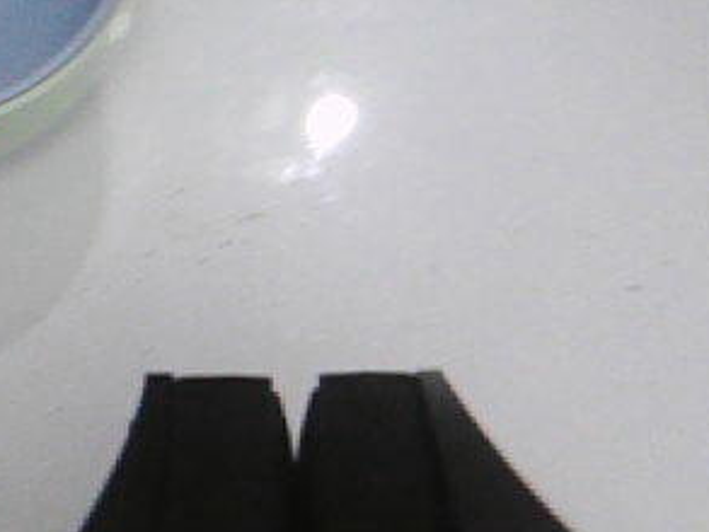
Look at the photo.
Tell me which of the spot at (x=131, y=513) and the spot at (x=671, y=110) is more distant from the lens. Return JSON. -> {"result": "spot at (x=671, y=110)"}
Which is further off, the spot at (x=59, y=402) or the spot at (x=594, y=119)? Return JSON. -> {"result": "spot at (x=594, y=119)"}
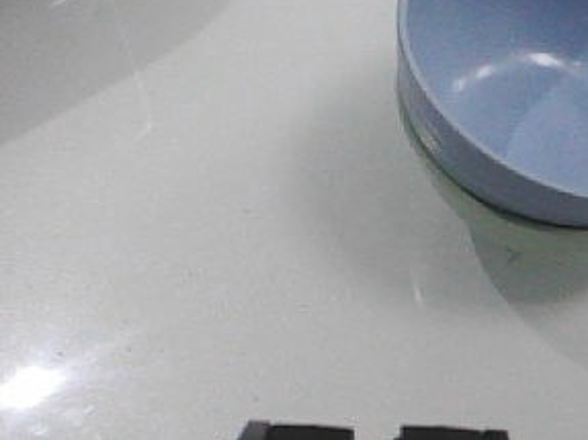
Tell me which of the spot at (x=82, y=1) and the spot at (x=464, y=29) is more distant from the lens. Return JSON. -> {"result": "spot at (x=82, y=1)"}
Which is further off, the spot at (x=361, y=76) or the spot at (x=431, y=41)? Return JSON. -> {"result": "spot at (x=361, y=76)"}
